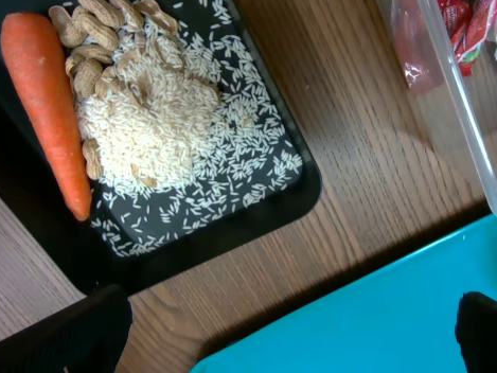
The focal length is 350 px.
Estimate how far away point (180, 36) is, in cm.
22.1
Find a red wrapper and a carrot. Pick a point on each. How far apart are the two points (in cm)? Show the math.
Red wrapper: pixel (461, 22), depth ≈ 20.7 cm
Carrot: pixel (49, 108), depth ≈ 21.1 cm
Offset across the image ≈ 25.8 cm
Depth offset = 21.1 − 20.7 = 0.4 cm
Straight-line distance = √(offset across the image² + depth offset²) = √(25.8² + 0.4²) = 25.8 cm
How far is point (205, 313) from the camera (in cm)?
29.8
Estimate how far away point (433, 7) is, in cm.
13.6
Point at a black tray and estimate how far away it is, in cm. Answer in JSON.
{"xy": [284, 193], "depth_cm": 25.9}
